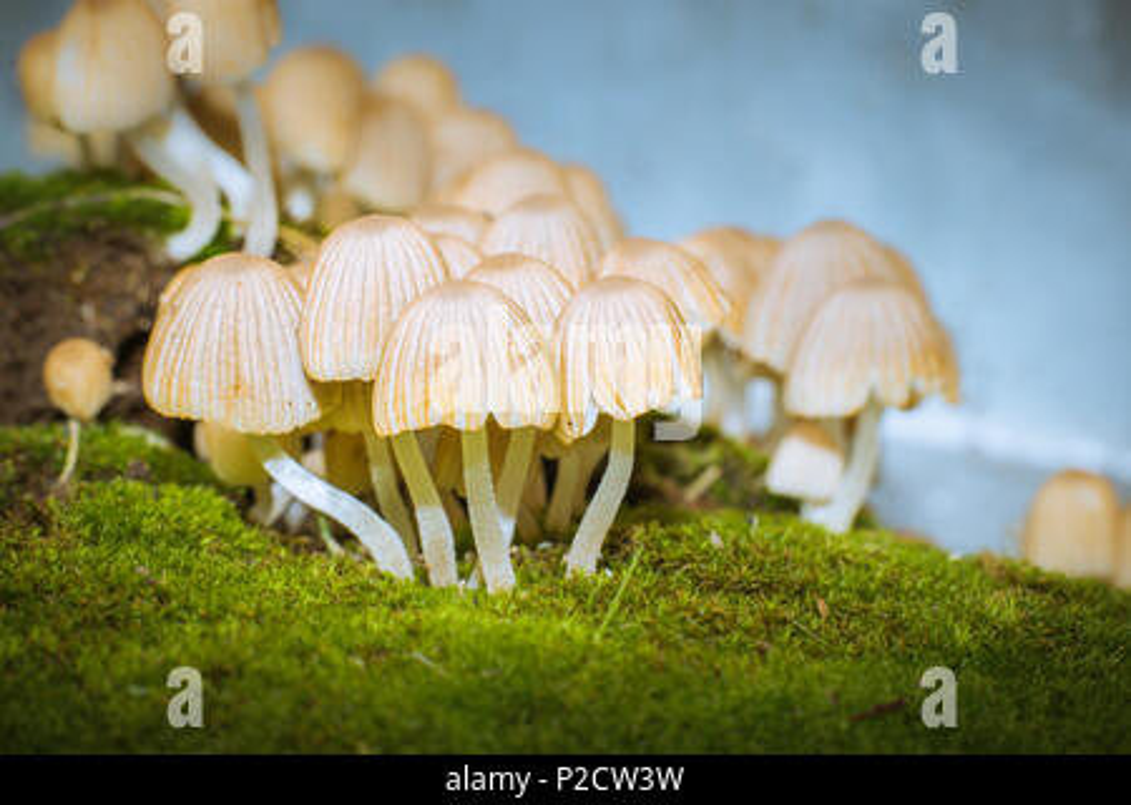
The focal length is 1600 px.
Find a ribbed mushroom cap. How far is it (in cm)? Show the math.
Position in the image: (232, 348)
Edge pixels: (187, 270), (277, 431)
Size in the image = √((277 − 187)² + (431 − 270)²) = 184 px
Real size ≈ 2.1 cm
Depth = focal length × real size / size in the image = 1600 × 2.1 / 184 = 18.3 cm
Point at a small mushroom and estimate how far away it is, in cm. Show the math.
Position in the image: (76, 388)
Edge pixels: (64, 484), (81, 338)
Size in the image = √((81 − 64)² + (484 − 338)²) = 147 px
Real size ≈ 2.1 cm
Depth = focal length × real size / size in the image = 1600 × 2.1 / 147 = 22.9 cm
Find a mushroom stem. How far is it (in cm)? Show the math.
Position in the image: (260, 174)
Edge pixels: (247, 81), (267, 255)
Size in the image = √((267 − 247)² + (255 − 81)²) = 175 px
Real size ≈ 2.6 cm
Depth = focal length × real size / size in the image = 1600 × 2.6 / 175 = 23.8 cm
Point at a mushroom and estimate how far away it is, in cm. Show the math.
Position in the image: (365, 320)
Edge pixels: (368, 217), (398, 529)
Size in the image = √((398 − 368)² + (529 − 217)²) = 313 px
Real size ≈ 3.5 cm
Depth = focal length × real size / size in the image = 1600 × 3.5 / 313 = 17.9 cm
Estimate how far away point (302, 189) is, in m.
0.260
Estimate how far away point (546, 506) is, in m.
0.217
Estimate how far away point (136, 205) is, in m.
0.250
